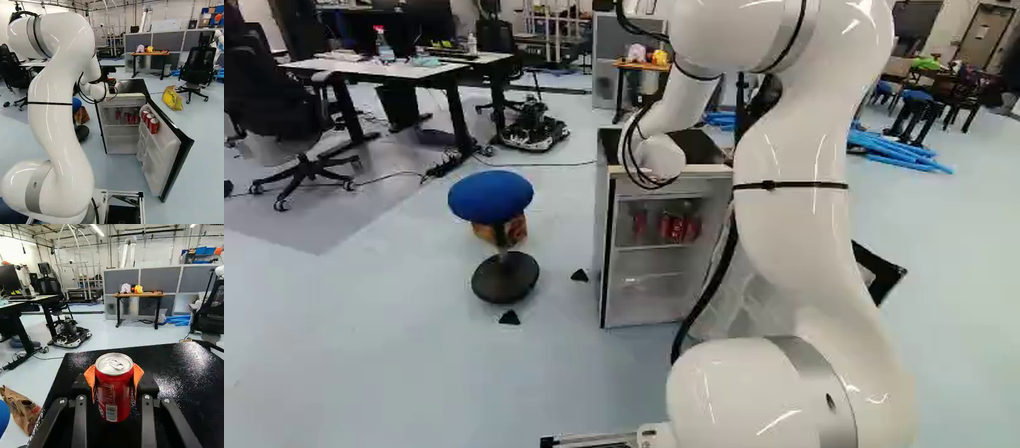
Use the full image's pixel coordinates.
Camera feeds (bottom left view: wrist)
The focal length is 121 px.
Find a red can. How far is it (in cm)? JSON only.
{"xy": [114, 389], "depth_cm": 16.4}
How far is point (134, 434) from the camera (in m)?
0.188
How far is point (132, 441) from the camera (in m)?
0.179
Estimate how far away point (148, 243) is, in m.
5.936
